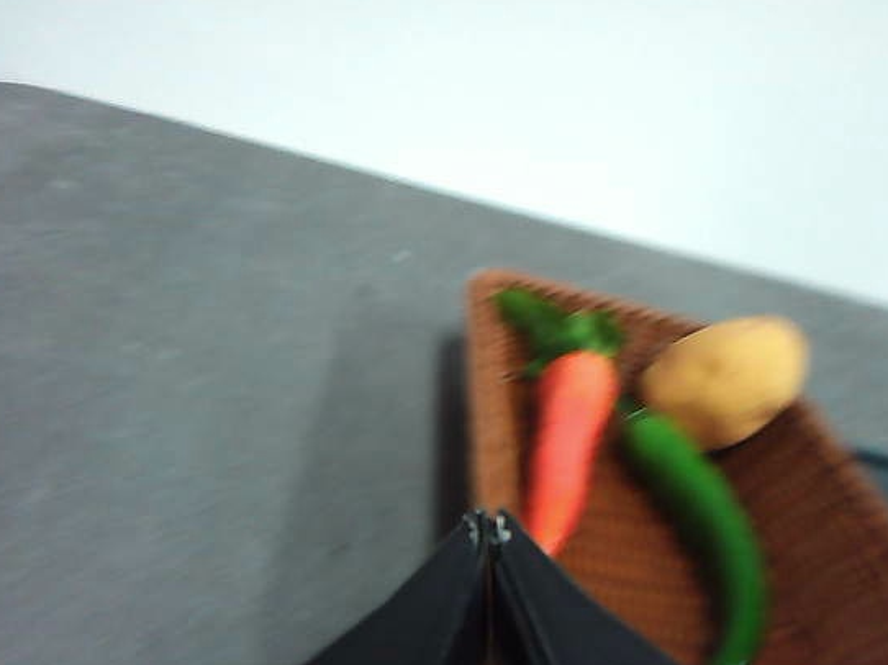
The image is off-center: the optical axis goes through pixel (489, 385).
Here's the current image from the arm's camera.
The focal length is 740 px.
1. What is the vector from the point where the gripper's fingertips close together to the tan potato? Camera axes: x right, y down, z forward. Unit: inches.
4.9, -1.3, 10.6
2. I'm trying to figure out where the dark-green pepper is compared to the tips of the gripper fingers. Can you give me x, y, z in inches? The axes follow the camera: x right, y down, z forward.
3.9, 1.4, 8.6
